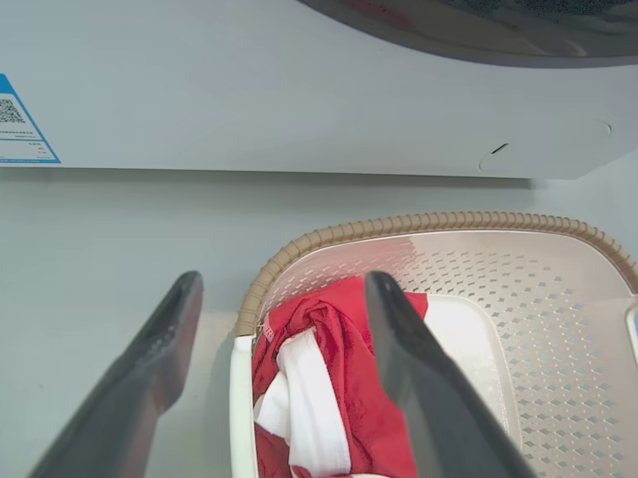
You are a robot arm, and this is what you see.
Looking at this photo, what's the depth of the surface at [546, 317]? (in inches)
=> 13.0 inches, roughly.
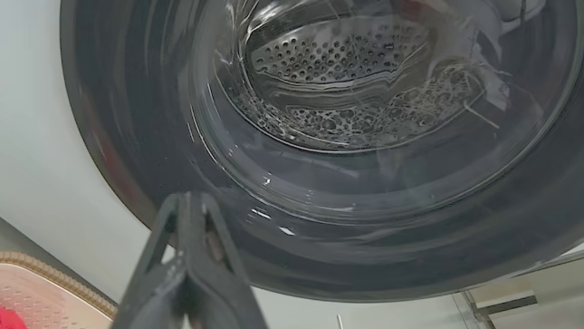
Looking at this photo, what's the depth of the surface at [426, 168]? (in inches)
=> 18.9 inches, roughly.
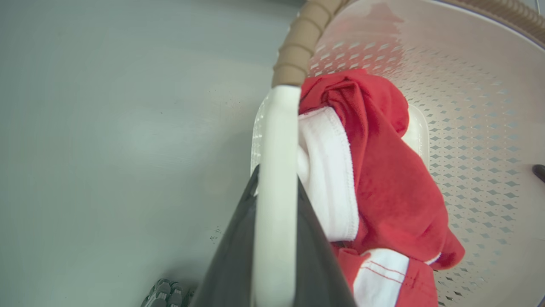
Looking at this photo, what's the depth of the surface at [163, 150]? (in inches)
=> 12.4 inches, roughly.
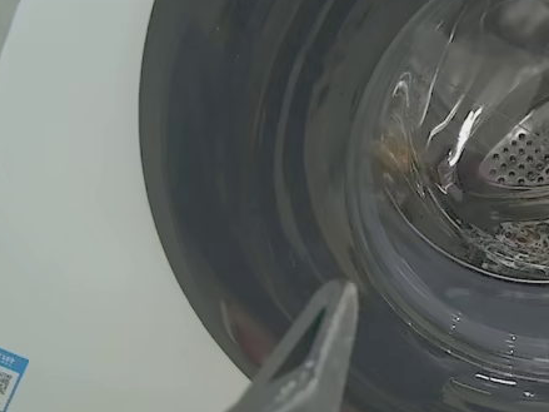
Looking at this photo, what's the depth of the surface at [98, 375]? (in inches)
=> 18.7 inches, roughly.
